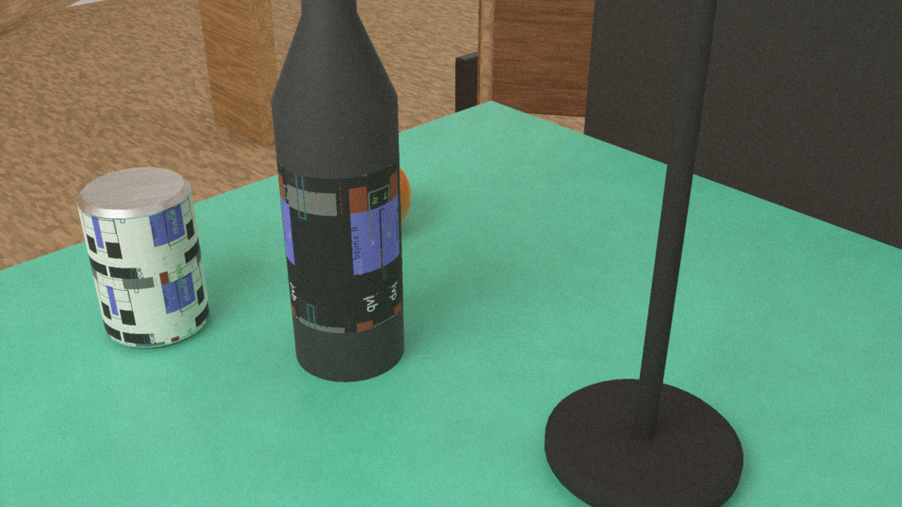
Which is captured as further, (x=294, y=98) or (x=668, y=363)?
(x=668, y=363)

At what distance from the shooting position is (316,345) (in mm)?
605

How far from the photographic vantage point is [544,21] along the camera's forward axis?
1928mm

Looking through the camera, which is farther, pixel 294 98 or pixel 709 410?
pixel 709 410

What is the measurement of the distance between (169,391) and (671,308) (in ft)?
1.08

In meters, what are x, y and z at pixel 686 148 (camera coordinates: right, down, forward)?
(0.116, -0.052, 0.452)

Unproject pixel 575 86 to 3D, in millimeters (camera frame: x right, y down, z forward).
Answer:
(269, -362, 1985)

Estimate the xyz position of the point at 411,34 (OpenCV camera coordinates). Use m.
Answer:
(-0.189, -1.058, 4.443)

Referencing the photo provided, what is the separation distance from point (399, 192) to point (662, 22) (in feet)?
2.09

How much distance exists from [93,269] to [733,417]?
0.43 m

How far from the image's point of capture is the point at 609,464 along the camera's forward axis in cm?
52.1

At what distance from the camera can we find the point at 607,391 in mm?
578

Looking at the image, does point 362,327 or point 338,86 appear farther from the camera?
point 362,327

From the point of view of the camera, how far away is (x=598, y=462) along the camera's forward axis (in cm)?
52.3

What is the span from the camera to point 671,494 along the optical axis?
0.50 metres

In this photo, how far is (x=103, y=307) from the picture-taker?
25.06 inches

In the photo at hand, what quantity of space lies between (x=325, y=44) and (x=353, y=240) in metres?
0.12

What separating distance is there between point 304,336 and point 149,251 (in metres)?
0.12

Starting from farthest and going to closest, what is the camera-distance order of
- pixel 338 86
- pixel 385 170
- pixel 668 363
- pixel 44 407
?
pixel 668 363, pixel 44 407, pixel 385 170, pixel 338 86

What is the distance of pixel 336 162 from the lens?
534 mm

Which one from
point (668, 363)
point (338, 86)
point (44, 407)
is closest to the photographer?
point (338, 86)

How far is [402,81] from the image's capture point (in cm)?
386.5

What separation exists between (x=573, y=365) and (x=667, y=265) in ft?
0.55
